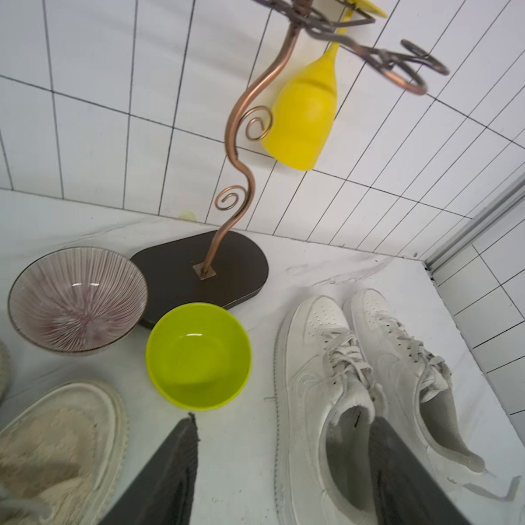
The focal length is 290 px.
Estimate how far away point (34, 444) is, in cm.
22.1
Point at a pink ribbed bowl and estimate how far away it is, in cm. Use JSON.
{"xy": [77, 296], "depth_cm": 31.5}
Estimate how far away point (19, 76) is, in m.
0.31
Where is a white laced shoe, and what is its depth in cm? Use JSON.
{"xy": [412, 374], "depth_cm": 35.4}
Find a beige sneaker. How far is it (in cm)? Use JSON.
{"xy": [45, 473], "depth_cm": 21.5}
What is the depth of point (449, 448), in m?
0.33
